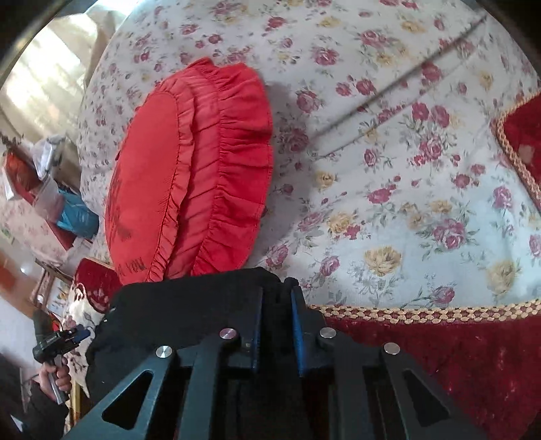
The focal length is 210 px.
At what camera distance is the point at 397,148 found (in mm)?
181

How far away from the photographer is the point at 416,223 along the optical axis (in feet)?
0.453

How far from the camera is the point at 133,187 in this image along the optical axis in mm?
201

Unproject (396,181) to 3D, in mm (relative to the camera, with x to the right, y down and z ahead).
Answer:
(129, -60, 184)

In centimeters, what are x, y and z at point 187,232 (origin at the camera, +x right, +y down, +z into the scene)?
(-7.8, -0.6, 18.3)

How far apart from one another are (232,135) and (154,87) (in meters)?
0.274

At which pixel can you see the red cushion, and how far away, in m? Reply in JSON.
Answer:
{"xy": [189, 162], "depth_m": 0.166}

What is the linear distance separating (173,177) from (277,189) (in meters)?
0.135

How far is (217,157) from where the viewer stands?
0.547 feet

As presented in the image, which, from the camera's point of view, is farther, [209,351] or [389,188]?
[389,188]

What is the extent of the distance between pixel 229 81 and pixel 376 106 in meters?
0.155

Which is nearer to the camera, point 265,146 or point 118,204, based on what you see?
point 265,146

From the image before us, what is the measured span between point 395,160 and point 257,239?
0.587 feet

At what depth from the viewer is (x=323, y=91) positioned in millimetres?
179

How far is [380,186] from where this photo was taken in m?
0.193

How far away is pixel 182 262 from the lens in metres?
0.194

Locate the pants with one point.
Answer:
(189, 305)

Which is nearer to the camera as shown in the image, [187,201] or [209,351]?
[209,351]

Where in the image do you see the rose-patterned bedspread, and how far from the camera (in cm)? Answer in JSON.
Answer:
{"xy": [389, 169], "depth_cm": 19.2}

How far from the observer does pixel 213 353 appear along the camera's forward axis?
66mm
